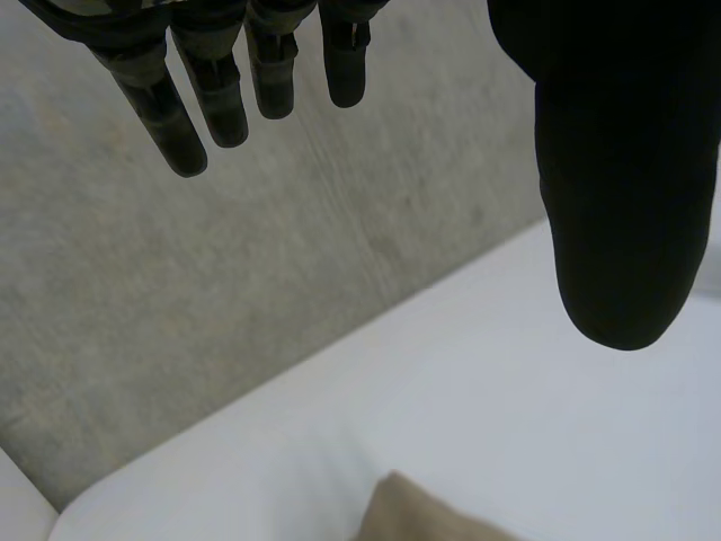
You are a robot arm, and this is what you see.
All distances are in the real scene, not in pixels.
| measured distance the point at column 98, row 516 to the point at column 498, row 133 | 82.0 centimeters |
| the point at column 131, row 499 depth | 56.2 centimeters |
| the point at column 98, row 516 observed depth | 55.5 centimeters |
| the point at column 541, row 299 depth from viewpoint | 60.5 centimeters |
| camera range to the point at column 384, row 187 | 70.8 centimeters |
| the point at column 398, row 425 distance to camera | 50.7 centimeters |
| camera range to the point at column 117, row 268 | 59.5 centimeters |
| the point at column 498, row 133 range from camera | 76.4 centimeters |
